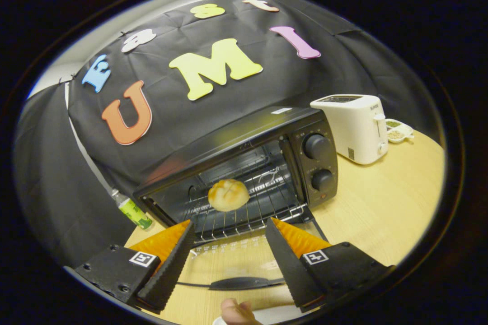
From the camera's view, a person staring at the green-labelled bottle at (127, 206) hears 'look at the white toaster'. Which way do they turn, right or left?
right

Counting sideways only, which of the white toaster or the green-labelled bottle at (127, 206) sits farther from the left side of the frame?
the white toaster

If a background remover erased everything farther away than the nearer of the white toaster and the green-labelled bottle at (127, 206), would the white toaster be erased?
no

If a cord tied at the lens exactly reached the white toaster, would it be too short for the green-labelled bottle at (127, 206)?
yes

